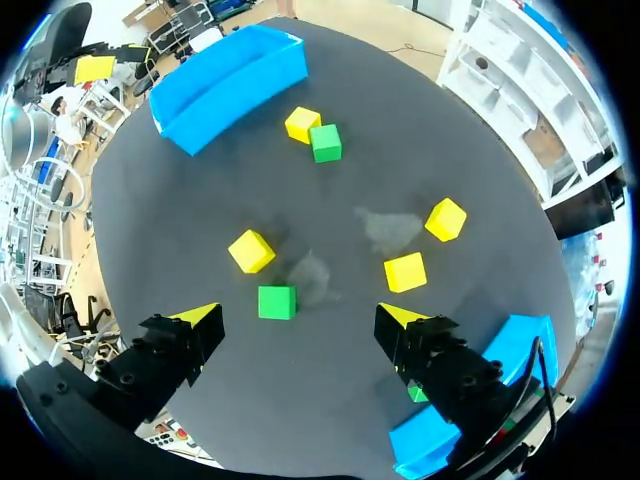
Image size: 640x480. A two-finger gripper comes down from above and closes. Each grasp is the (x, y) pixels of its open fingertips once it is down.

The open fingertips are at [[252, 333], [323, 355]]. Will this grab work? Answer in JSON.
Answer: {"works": false, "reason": "misses"}

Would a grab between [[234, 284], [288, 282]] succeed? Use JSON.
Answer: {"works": false, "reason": "finger_hits_object"}

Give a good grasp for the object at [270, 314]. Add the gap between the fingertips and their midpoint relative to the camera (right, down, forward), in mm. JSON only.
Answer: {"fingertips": [[257, 298], [306, 300]], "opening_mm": 50, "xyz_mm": [-25, 66, 200]}

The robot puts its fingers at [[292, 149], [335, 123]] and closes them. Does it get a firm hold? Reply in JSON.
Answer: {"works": true}

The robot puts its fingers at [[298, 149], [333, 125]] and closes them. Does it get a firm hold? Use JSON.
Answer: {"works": true}

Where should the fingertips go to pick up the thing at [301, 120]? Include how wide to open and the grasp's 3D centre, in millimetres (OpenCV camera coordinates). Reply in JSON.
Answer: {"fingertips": [[279, 132], [351, 143]], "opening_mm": 88, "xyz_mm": [8, -112, 228]}

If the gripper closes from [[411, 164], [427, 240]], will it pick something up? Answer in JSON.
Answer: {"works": false, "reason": "slips"}

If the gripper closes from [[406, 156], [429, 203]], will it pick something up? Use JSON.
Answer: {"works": false, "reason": "finger_hits_object"}

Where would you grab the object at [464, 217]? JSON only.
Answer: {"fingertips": [[424, 208], [459, 235]]}

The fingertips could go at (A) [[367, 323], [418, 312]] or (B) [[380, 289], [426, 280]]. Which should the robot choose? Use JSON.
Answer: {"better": "B", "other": "misses"}

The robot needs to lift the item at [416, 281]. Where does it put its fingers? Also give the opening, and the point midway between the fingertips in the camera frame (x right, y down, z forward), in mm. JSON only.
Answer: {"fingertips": [[377, 280], [425, 264]], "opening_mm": 52, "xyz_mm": [92, 38, 187]}

